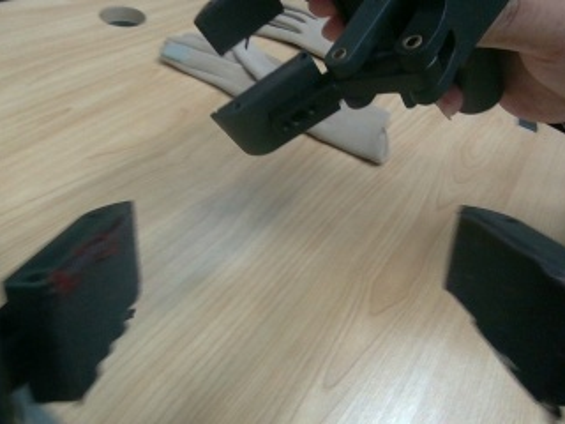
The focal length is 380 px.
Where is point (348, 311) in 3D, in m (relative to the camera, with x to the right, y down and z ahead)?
(0.042, 0.064, 0.247)

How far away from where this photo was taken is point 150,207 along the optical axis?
26.2 centimetres

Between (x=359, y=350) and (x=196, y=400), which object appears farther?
(x=359, y=350)

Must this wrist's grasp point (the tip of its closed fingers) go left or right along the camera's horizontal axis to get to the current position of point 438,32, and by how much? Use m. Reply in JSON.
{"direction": "right", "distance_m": 0.045}

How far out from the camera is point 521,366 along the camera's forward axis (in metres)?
0.07

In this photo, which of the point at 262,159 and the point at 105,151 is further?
the point at 262,159

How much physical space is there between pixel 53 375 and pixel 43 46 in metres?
0.39

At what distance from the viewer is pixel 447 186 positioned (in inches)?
13.87

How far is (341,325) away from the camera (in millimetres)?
240

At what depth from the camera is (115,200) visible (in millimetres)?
259

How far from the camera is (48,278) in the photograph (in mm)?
60

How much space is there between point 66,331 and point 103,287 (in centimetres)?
1.3

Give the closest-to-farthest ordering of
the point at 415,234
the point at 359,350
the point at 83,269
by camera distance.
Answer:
the point at 83,269 → the point at 359,350 → the point at 415,234

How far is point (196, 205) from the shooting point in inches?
10.72

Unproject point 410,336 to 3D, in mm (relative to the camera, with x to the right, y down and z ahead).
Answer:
(80, 79, 247)

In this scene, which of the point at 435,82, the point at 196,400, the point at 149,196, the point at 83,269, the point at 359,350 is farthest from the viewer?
the point at 149,196

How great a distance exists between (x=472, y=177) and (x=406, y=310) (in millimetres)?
175

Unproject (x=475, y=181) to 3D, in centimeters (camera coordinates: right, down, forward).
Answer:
(17.9, -2.9, 36.7)

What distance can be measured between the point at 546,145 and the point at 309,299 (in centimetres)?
35.6

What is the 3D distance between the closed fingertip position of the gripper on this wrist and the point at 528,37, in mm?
123

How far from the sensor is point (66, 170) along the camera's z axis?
26.5 centimetres

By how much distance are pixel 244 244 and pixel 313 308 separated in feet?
0.20

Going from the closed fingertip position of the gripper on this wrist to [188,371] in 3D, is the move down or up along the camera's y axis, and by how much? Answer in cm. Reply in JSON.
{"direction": "down", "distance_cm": 7.8}

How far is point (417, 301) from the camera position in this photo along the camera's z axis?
0.870 feet

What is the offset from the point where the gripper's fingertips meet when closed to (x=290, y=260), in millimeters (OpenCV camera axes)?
(3, 25, 148)

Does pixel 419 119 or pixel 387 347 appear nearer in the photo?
pixel 387 347
